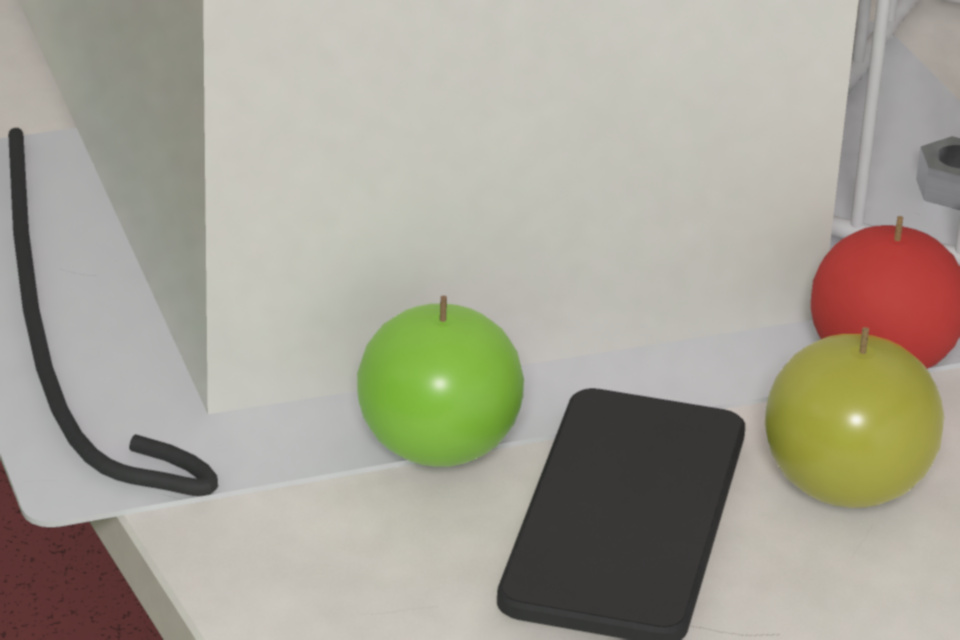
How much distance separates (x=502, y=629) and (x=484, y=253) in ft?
0.561

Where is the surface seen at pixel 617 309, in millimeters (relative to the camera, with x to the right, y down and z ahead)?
(55, -4, 1249)

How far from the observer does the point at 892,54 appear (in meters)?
1.484

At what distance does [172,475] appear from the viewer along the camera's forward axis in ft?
3.820

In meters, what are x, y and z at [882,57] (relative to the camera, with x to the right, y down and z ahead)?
(0.166, -0.108, 1.286)

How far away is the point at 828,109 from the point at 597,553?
0.216 metres

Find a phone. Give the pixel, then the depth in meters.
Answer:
(623, 517), 1.150 meters

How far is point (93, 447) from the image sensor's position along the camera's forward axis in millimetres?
1178

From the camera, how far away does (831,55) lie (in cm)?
121.6

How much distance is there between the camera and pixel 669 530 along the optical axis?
1145mm

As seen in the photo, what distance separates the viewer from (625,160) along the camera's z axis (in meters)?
1.211

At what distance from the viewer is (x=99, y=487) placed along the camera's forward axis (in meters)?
1.168

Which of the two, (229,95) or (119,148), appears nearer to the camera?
(229,95)

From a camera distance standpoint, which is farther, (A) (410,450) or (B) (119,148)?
(B) (119,148)

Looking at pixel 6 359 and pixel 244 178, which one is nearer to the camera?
pixel 244 178

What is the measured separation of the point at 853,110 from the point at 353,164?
0.346 metres

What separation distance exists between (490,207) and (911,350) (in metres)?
0.175

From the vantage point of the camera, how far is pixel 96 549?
2512mm
